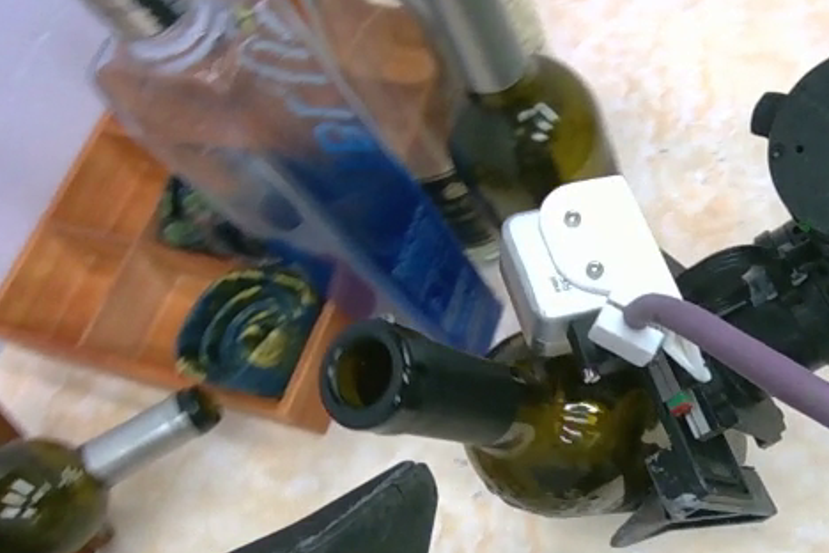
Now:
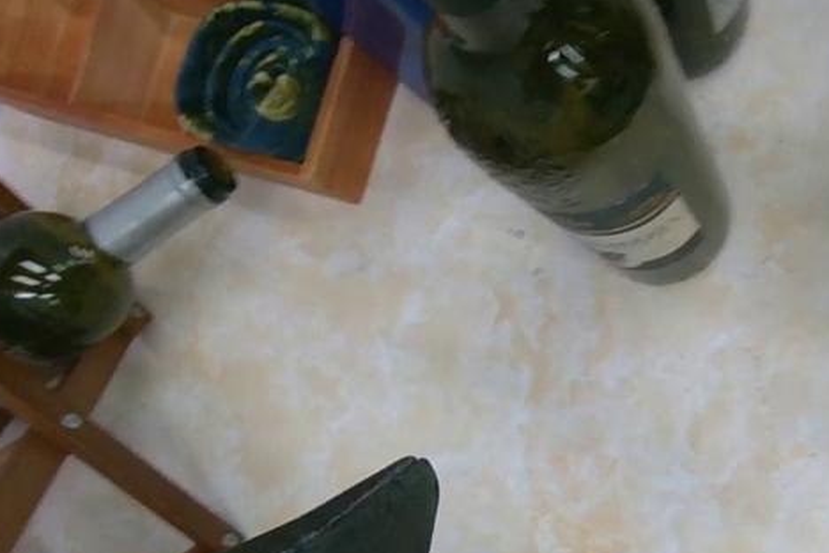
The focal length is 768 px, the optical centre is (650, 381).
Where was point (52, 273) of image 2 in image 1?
[38, 493]
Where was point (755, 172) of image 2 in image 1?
hidden
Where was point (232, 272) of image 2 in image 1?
[199, 493]
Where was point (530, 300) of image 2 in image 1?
[470, 520]
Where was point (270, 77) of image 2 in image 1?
[261, 330]
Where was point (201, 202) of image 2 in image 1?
[188, 432]
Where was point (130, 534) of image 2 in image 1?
out of view
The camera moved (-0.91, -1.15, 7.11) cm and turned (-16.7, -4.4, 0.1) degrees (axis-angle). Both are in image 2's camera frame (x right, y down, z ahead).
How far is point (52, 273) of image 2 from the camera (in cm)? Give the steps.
In image 1: (38, 493)
Lens distortion: too large to triangulate
Depth ≈ 37.8 cm
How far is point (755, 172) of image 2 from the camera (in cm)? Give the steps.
In image 1: hidden, so can't triangulate
Depth ≈ 40.2 cm
